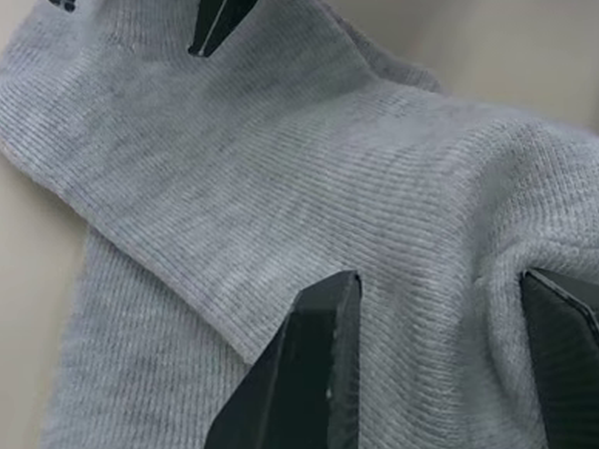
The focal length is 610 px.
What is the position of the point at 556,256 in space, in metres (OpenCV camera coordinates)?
(0.040, 0.005, 0.091)

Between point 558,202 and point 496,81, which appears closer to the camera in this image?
point 558,202

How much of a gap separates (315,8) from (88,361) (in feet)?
0.321

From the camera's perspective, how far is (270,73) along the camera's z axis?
150mm

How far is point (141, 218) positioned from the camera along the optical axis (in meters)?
0.131

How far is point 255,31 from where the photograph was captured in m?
0.154

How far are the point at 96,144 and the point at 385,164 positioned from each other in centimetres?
6.7

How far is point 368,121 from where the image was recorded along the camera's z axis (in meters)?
0.129

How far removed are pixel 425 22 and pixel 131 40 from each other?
0.090 metres

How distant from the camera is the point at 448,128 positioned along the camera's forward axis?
0.111m

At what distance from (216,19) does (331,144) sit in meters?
0.040

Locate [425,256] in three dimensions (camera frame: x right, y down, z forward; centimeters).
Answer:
(2.0, 0.5, 9.7)

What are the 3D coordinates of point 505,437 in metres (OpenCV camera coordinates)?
(0.032, 0.033, 0.089)

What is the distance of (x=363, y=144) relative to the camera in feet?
0.394

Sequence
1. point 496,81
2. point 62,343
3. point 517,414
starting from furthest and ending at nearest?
point 496,81 → point 62,343 → point 517,414

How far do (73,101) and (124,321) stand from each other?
55 millimetres

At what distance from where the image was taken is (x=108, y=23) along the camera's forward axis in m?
0.164

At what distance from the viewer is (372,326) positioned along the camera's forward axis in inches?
3.93

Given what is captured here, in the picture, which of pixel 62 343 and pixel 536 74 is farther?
pixel 536 74

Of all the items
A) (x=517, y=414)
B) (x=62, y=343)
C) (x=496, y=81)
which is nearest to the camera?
(x=517, y=414)

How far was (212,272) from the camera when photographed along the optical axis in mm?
119

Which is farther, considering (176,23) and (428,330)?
(176,23)
